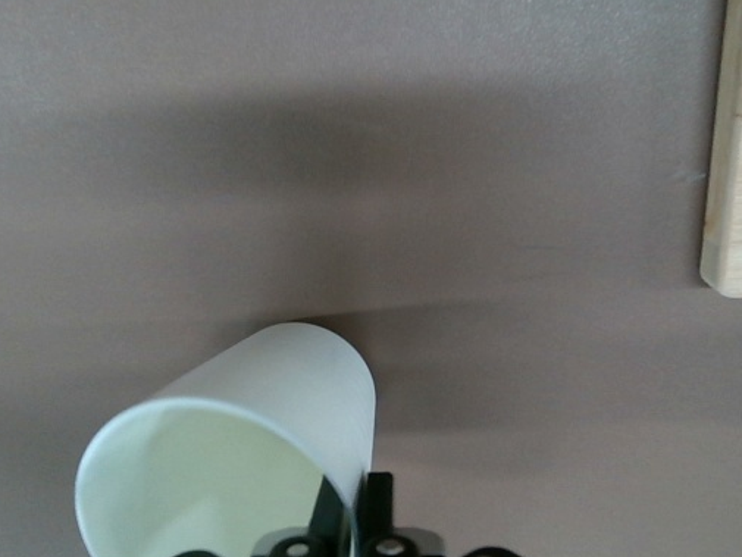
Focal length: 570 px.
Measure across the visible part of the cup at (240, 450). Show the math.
Physical size ≈ 8.6 cm
Endpoints: (75, 497), (373, 413)
Size in the image = √((373 − 75)² + (497 − 413)²) = 310 px
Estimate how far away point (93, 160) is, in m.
0.191
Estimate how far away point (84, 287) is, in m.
0.209
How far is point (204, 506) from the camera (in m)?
0.178
